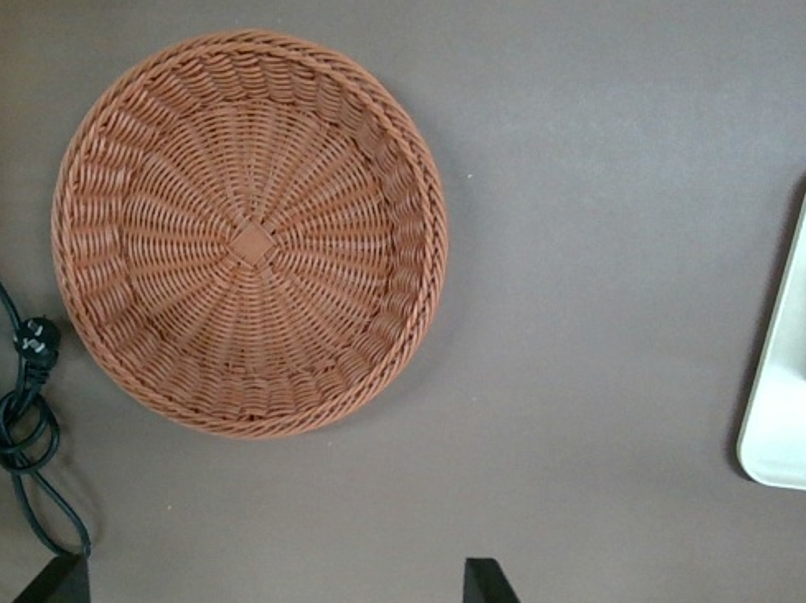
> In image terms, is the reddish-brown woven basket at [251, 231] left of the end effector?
yes
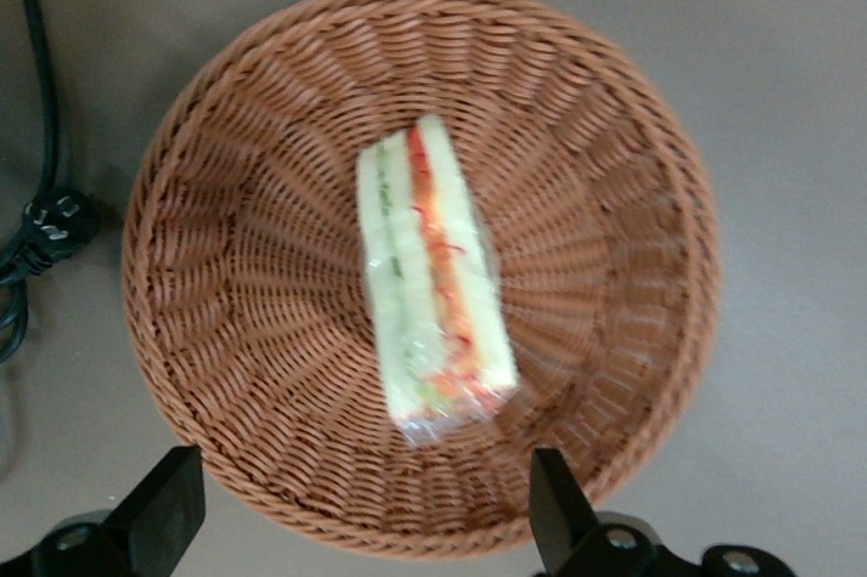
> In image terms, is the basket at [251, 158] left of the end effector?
yes
